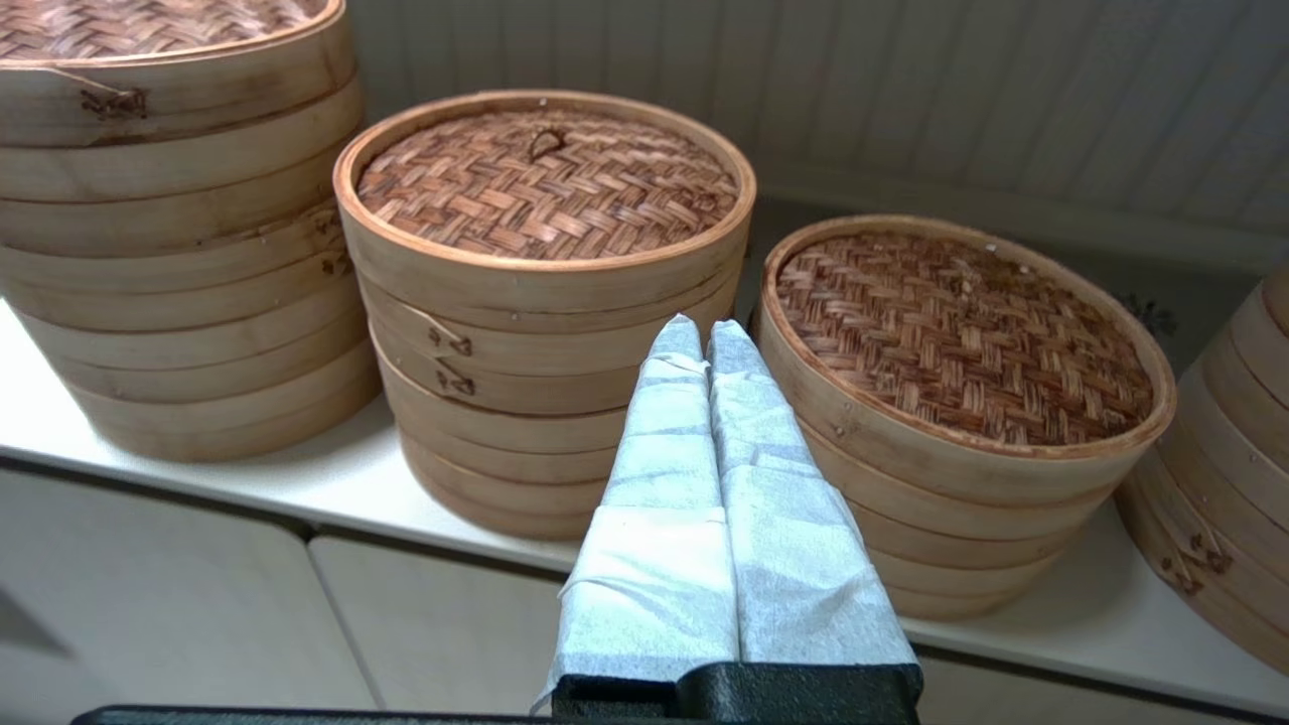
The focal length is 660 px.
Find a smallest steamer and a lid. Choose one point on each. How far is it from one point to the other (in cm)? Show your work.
Smallest steamer: at (973, 376), depth ≈ 38.8 cm
Lid: at (951, 330), depth ≈ 41.7 cm
Difference in the image plane ≈ 2.9 cm
Depth difference = 41.7 - 38.8 = 2.9 cm
Distance = sqrt(difference in the image plane^2 + depth difference^2) = sqrt(2.9^2 + 2.9^2) = 4.1 cm
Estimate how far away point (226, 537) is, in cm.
54.6
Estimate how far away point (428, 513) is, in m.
0.497
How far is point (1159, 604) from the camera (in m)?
0.461
